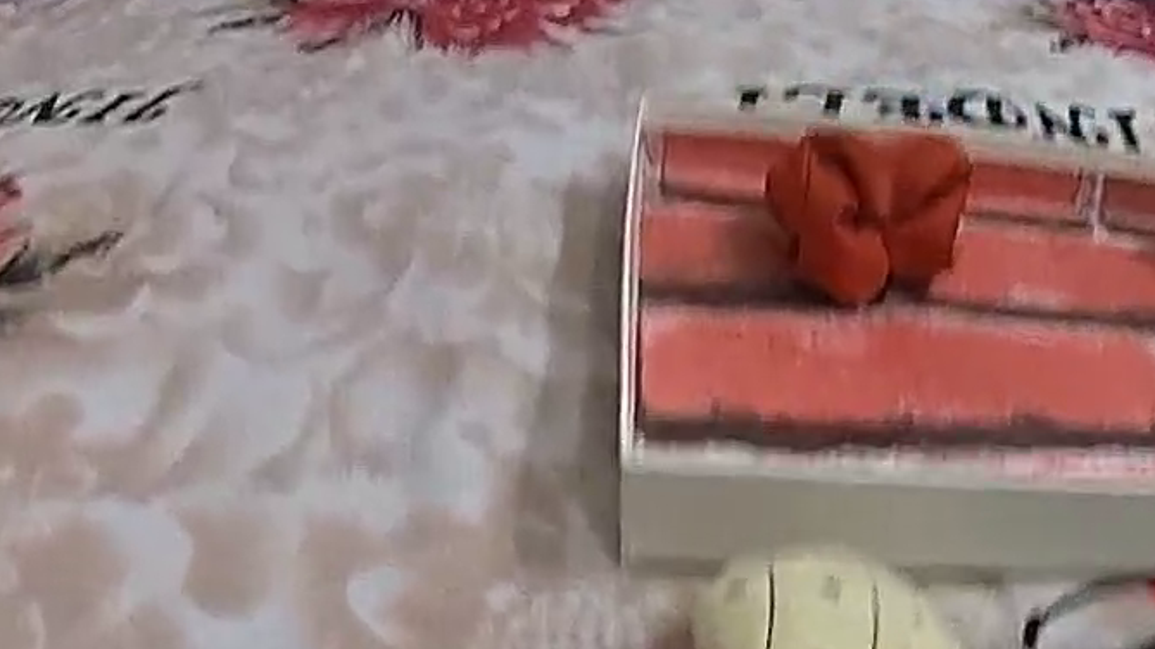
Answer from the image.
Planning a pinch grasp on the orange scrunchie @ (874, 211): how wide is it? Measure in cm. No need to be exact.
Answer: 7 cm
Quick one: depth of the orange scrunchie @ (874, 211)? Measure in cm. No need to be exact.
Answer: 36 cm
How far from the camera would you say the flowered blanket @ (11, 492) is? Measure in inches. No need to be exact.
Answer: 10 in
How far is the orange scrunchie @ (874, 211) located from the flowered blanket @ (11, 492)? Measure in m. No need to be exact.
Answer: 0.29 m
